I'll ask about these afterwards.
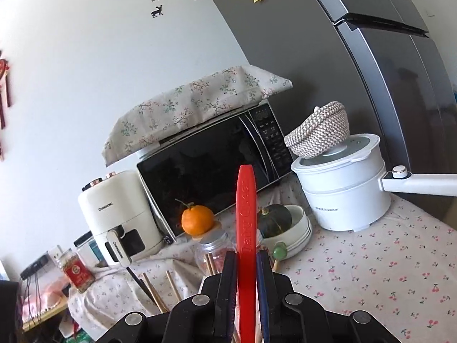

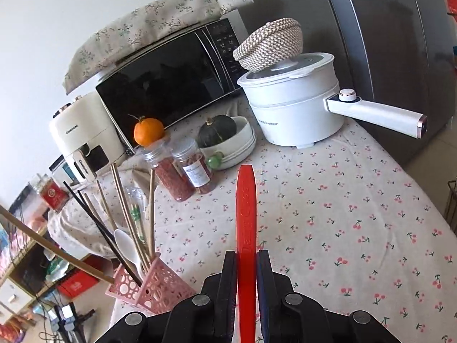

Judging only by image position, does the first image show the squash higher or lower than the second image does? lower
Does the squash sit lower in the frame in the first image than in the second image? yes
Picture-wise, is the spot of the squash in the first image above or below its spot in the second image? below
